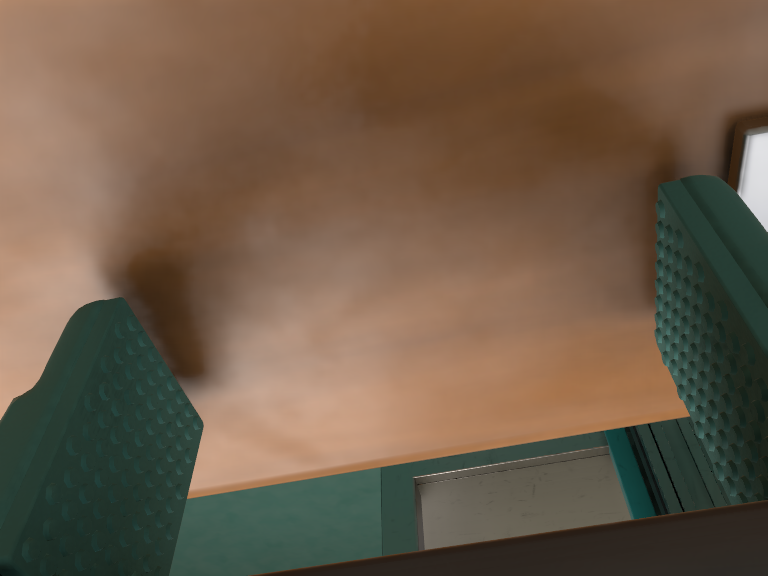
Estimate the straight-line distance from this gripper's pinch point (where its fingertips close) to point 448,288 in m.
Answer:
0.012

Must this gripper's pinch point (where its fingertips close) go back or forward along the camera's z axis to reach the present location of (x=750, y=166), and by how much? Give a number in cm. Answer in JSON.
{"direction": "back", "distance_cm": 1.8}

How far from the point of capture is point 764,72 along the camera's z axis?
107mm

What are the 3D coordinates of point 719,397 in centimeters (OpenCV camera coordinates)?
(5.0, 1.6, 10.3)

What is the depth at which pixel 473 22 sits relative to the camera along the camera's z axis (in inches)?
4.00

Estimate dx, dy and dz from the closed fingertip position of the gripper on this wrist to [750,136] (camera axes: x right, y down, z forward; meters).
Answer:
(0.056, -0.030, -0.021)

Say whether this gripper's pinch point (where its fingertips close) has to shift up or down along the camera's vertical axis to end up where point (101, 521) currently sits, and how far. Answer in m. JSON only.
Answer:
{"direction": "down", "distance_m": 0.030}

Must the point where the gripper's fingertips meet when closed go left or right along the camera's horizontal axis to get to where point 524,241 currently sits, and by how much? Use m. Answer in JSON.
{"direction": "right", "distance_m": 0.023}

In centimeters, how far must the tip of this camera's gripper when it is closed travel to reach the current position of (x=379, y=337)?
1.2

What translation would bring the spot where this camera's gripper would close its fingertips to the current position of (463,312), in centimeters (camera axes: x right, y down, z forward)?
(1.3, -0.1, 0.7)

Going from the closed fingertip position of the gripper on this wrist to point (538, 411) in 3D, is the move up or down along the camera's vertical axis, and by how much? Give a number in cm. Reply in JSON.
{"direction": "down", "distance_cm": 2.2}

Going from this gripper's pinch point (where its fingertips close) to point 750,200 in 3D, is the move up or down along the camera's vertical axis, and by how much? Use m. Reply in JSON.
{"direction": "up", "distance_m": 0.021}

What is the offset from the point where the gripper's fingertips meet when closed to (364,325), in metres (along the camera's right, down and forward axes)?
(-0.007, 0.002, 0.009)

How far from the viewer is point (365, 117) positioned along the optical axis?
111mm

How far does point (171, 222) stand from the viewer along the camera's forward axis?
0.123 meters

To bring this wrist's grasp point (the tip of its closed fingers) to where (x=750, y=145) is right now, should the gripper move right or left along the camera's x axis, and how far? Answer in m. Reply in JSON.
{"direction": "right", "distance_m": 0.056}

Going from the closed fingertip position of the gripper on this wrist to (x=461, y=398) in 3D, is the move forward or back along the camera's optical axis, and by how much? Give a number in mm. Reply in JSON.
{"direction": "forward", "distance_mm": 23}

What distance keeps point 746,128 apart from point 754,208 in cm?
1.6
